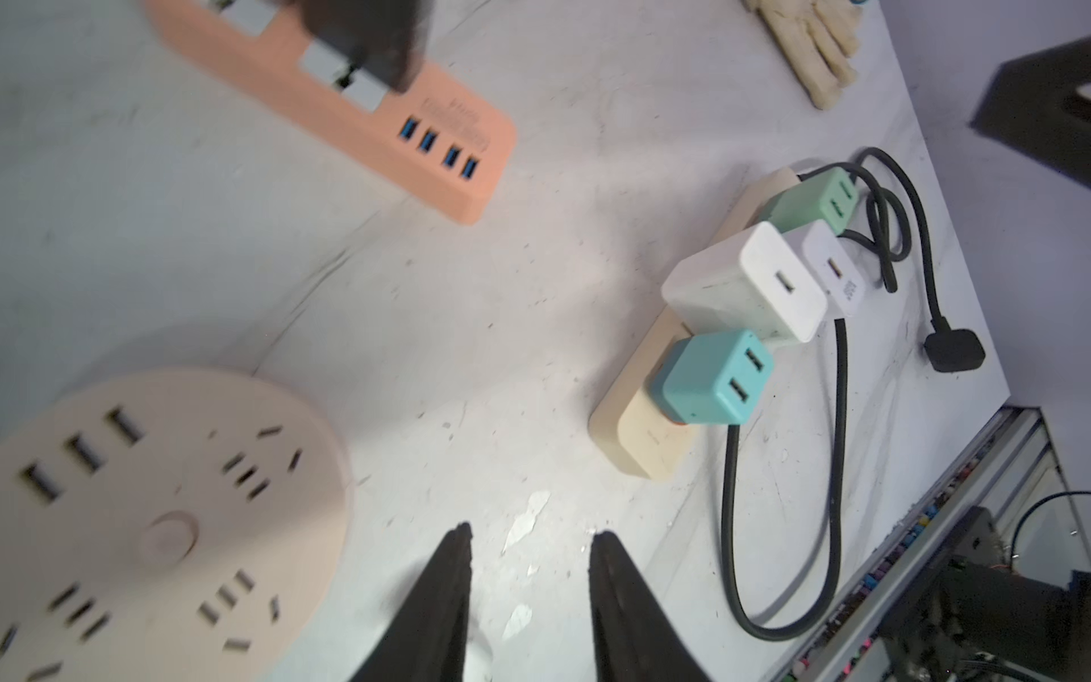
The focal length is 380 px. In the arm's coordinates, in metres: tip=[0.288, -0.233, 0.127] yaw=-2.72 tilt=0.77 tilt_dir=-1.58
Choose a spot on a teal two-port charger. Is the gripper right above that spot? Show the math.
Teal two-port charger: at (707, 377)
Going straight down, the gripper lands at: (456, 491)
Error right in the image ≈ 0.101 m
Error up in the image ≈ 0.049 m
Image right, in the arm's axes = (cos(yaw), sin(yaw)) = (cos(-2.72), sin(-2.72)) = (-0.912, -0.409)
Image up, in the arm's axes = (-sin(yaw), cos(yaw)) = (0.409, -0.912)
Move = error right * image right + error up * image up = 0.101 * (-0.912, -0.409) + 0.049 * (0.409, -0.912) = (-0.072, -0.086) m
New position = tip + move = (0.288, -0.233) + (-0.072, -0.086) = (0.216, -0.319) m
Distance to move = sqrt((-0.072)^2 + (-0.086)^2) = 0.112 m
Lined up (within 0.02 m)? 0.112 >= 0.02, so no
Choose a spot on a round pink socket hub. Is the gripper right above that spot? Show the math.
Round pink socket hub: at (148, 501)
Going straight down, the gripper lands at: (456, 491)
Error right in the image ≈ -0.108 m
Error up in the image ≈ 0.007 m (measured parallel to the ground, though from here the point appears below the landing spot)
Image right, in the arm's axes = (cos(yaw), sin(yaw)) = (cos(-2.72), sin(-2.72)) = (-0.912, -0.409)
Image up, in the arm's axes = (-sin(yaw), cos(yaw)) = (0.409, -0.912)
Move = error right * image right + error up * image up = -0.108 * (-0.912, -0.409) + 0.007 * (0.409, -0.912) = (0.101, 0.038) m
New position = tip + move = (0.288, -0.233) + (0.101, 0.038) = (0.389, -0.195) m
Distance to move = sqrt(0.101^2 + 0.038^2) = 0.108 m
Lined up (within 0.02 m)? 0.108 >= 0.02, so no
